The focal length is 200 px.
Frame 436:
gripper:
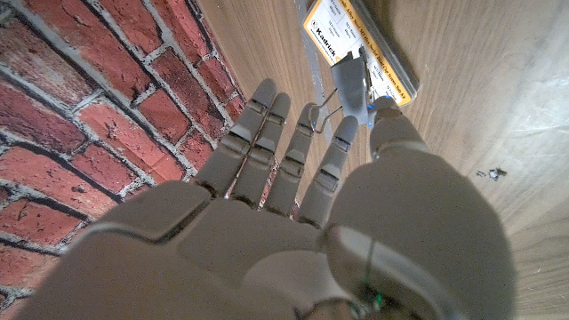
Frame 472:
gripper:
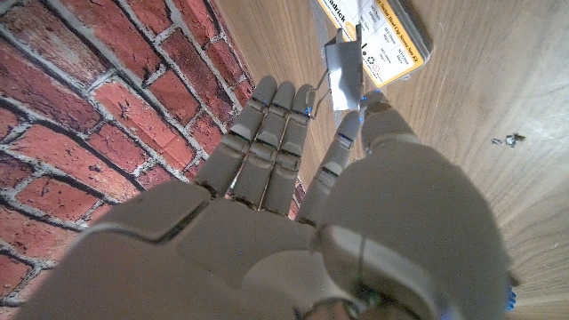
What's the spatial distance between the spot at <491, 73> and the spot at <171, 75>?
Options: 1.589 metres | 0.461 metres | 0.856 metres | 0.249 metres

0.461 metres

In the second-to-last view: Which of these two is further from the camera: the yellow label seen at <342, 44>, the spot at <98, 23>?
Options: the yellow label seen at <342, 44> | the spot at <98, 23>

the spot at <98, 23>

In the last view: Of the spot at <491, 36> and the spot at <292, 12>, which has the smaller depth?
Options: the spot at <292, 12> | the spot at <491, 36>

the spot at <491, 36>

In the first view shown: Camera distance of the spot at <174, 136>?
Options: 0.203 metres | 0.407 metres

0.407 metres

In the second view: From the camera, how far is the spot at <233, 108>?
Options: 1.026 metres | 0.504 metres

0.504 metres

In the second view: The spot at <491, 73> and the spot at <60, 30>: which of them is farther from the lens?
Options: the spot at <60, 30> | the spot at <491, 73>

the spot at <60, 30>

